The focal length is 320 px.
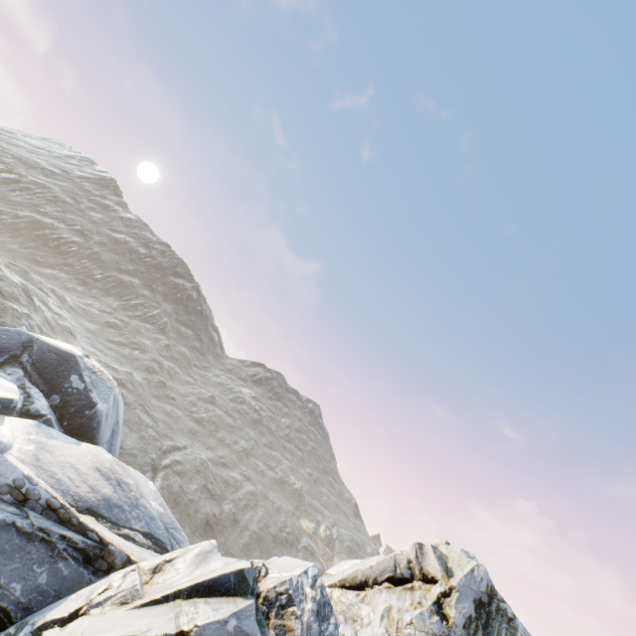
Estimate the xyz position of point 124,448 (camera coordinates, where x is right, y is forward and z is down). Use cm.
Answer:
(-1744, 2869, 1179)

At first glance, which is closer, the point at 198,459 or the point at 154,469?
the point at 154,469

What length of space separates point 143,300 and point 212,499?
5650cm

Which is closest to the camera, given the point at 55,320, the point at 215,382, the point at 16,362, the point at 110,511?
the point at 110,511

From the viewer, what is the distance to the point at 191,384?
65.7m

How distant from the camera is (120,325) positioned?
2354 inches

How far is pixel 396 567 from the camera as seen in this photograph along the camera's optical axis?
7.17 meters

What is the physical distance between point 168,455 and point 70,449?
2685 cm

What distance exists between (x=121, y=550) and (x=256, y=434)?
66.3 metres

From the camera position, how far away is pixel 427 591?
642 cm

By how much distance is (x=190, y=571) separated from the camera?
6.79m

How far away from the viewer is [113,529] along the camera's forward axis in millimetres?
10781

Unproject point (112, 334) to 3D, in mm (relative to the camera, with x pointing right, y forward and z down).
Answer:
(-35069, 54344, 2802)

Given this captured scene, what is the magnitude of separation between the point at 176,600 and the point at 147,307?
80.4 m

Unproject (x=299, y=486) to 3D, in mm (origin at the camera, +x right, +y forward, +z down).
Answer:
(-3599, 62250, 32973)

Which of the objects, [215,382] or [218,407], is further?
[215,382]

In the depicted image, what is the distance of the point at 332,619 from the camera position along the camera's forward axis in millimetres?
6066

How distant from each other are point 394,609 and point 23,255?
7836cm

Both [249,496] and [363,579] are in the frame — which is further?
[249,496]

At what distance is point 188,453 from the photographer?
39.0 m

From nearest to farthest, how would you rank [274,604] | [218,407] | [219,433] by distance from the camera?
[274,604] < [219,433] < [218,407]

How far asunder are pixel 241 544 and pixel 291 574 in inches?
1280

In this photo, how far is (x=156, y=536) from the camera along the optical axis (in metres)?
12.4
